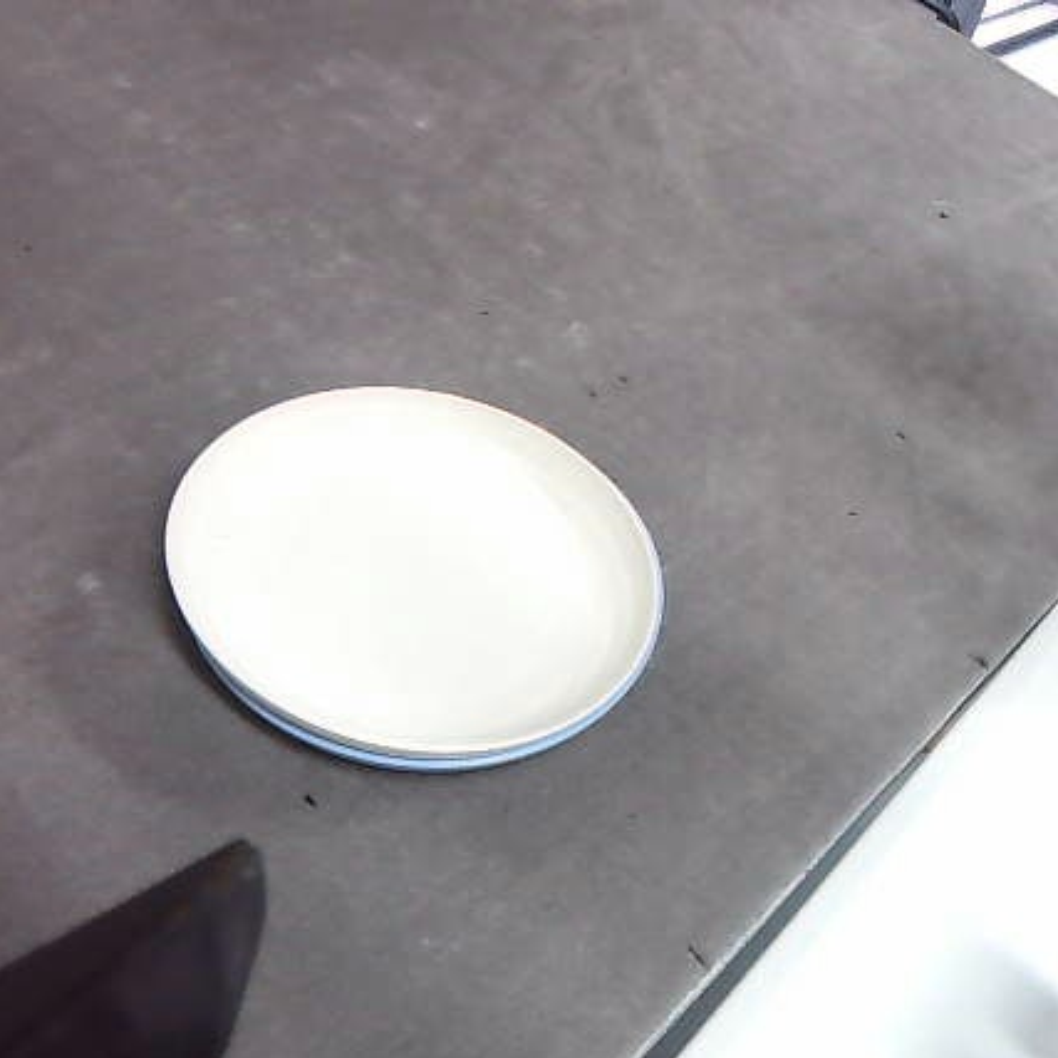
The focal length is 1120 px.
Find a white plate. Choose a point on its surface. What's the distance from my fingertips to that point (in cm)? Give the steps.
Where the fingertips would meet: pixel (693, 865), depth ≈ 12.3 cm
White plate: pixel (410, 576), depth ≈ 50.0 cm
Forward = object depth - fingertip depth = 50.0 - 12.3 = 37.7 cm
Right of the fingertips ≈ -12.3 cm
Down from the fingertips ≈ -3.8 cm
Total distance = √(forward² + right² + down²) = √(37.7² + (-12.3)² + (-3.8)²) = 39.8 cm
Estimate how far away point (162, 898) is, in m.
0.107
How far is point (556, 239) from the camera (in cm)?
69.7
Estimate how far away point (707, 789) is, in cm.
47.5
